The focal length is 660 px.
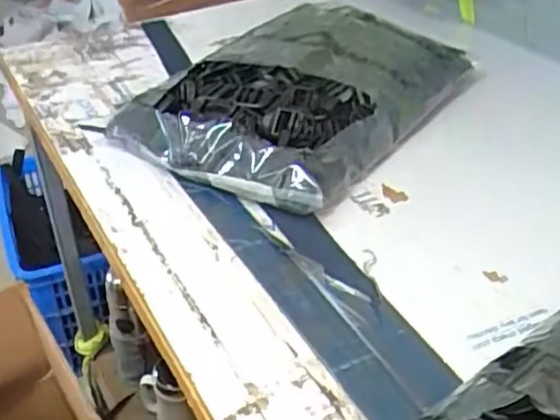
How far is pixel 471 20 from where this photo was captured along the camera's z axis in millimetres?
951

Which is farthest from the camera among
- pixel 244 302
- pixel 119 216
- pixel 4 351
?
pixel 4 351

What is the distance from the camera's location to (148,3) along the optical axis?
124.2cm

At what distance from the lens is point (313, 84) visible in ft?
2.308

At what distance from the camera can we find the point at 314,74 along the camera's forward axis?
0.723m

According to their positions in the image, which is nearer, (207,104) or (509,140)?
(207,104)

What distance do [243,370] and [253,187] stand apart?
18.6cm

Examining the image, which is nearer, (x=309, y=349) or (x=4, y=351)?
(x=309, y=349)

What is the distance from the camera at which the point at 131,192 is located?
2.166 feet

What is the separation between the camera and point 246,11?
1.104 m

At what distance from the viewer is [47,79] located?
815 mm

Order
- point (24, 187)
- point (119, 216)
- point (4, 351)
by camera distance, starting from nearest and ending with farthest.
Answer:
point (119, 216) < point (4, 351) < point (24, 187)

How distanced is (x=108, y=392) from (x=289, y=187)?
28.88 inches

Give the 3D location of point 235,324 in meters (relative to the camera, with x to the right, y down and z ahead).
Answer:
(-0.035, 0.089, 0.509)

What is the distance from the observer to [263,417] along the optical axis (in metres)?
0.436

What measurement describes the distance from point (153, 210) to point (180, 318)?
0.157m

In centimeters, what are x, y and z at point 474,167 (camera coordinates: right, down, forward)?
(28.3, -6.2, 96.6)

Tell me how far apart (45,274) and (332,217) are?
739 mm

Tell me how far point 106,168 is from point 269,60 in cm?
22.5

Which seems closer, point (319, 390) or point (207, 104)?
point (319, 390)

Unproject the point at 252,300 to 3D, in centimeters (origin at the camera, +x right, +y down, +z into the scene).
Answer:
(-2.2, 7.2, 52.2)

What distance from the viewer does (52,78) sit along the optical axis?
827mm

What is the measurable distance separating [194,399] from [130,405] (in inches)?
26.72
